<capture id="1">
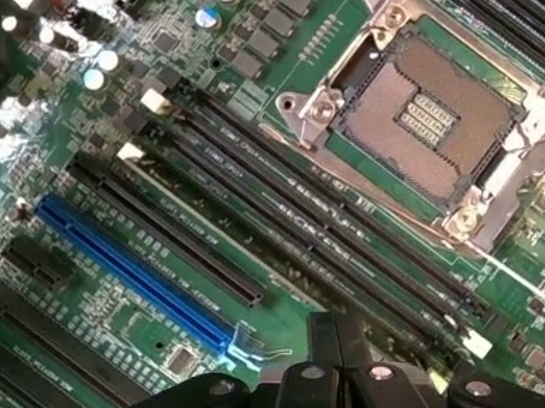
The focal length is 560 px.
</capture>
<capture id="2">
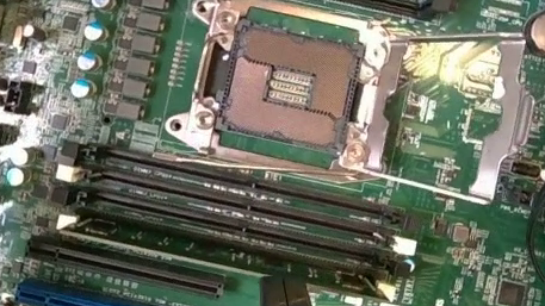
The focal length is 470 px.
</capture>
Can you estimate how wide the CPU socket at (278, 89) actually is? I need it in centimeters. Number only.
5.9
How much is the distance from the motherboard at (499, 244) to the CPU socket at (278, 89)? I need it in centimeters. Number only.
12.6
